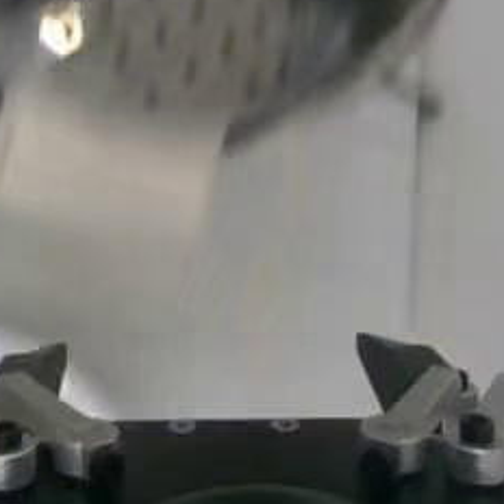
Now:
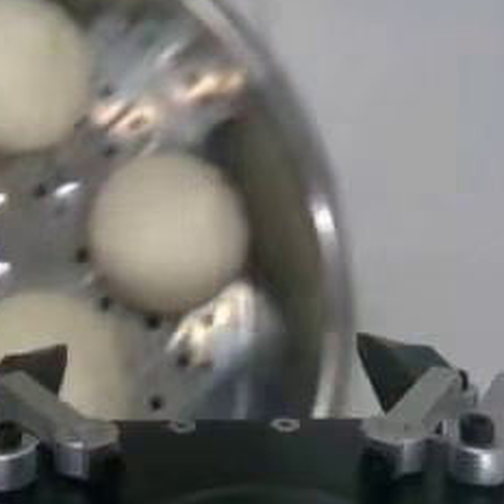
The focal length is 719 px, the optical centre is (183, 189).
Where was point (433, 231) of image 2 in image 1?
out of view
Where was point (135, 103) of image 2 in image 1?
out of view
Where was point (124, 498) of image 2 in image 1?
on the gripper
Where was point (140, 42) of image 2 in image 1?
out of view
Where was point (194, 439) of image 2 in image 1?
on the gripper
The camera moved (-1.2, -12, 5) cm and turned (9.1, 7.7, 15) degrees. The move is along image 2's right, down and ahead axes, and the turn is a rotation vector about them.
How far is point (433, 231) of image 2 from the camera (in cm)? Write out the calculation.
Same point in image 1: out of view, so can't triangulate
Depth by eye ≈ 50.8 cm
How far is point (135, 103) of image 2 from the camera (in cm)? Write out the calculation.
Same point in image 1: out of view, so can't triangulate
Depth by eye ≈ 34.5 cm
